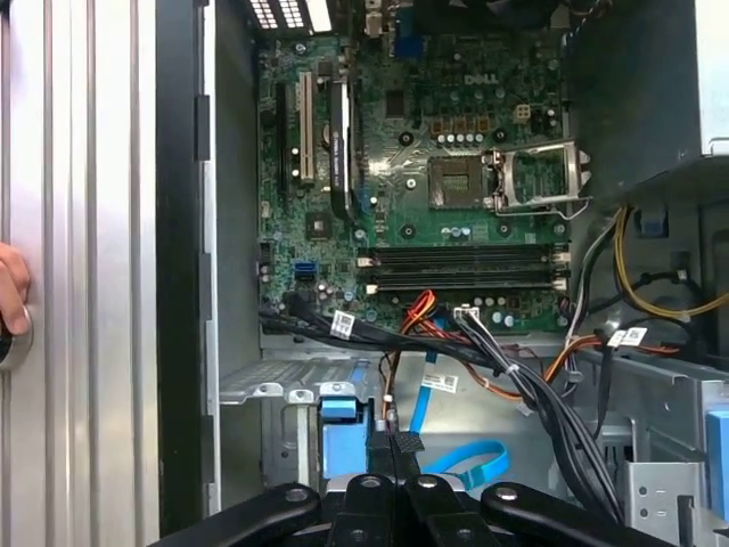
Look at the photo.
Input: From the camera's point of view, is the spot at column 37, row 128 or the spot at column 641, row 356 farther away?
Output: The spot at column 37, row 128.
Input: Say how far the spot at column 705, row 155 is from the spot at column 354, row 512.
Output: 23.0 cm.
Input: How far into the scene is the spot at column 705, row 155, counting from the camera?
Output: 21.3 cm.
